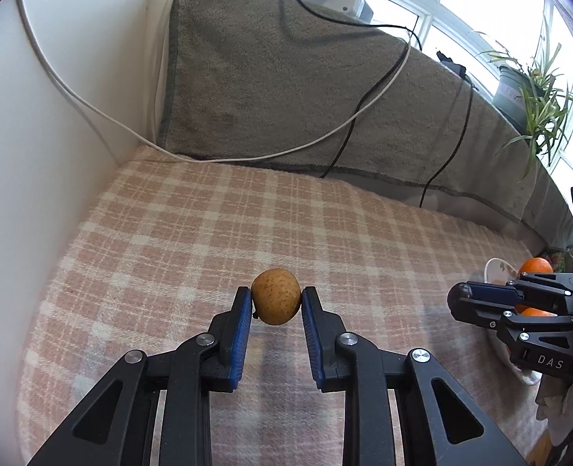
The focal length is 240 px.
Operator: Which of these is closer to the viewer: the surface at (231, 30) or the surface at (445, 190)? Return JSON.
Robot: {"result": "surface at (231, 30)"}
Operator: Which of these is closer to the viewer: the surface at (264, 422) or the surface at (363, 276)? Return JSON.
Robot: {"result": "surface at (264, 422)"}
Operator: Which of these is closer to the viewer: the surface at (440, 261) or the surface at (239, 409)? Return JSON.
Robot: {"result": "surface at (239, 409)"}
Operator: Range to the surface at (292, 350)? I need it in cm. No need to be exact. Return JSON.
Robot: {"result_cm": 14}
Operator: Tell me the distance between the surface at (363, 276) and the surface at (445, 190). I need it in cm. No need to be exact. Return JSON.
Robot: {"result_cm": 25}
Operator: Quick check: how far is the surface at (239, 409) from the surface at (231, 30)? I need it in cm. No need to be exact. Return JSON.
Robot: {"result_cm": 30}
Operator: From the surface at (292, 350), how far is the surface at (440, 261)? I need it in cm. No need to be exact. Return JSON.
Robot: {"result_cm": 21}
